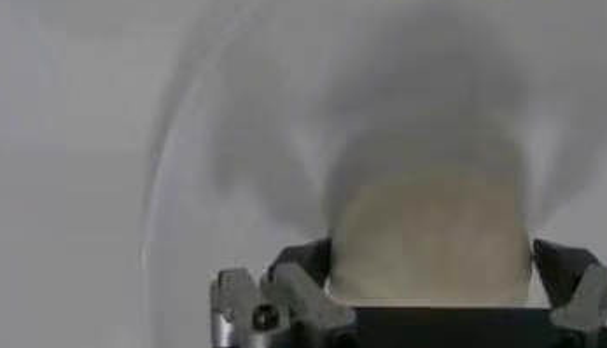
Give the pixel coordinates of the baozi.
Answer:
(429, 240)

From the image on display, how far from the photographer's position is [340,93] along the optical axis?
0.223 metres

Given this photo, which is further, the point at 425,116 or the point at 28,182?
the point at 28,182

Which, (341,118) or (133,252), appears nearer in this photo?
(341,118)

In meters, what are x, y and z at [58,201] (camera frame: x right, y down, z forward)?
(-0.095, 0.010, 0.249)

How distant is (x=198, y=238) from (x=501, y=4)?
14.8 centimetres

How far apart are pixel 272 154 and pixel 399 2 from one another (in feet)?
0.250

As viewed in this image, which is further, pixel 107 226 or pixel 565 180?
pixel 107 226

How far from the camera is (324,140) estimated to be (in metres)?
0.227

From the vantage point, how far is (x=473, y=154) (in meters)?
0.228

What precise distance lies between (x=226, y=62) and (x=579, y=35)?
0.462 ft

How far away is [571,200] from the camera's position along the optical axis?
22.8cm

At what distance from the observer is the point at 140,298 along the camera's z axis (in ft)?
0.823

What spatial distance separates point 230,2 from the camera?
0.236 m

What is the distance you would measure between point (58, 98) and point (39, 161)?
26mm

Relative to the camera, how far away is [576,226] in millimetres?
229

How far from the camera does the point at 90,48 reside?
242 millimetres

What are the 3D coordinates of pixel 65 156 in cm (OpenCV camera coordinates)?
(-9.2, -0.8, 24.7)
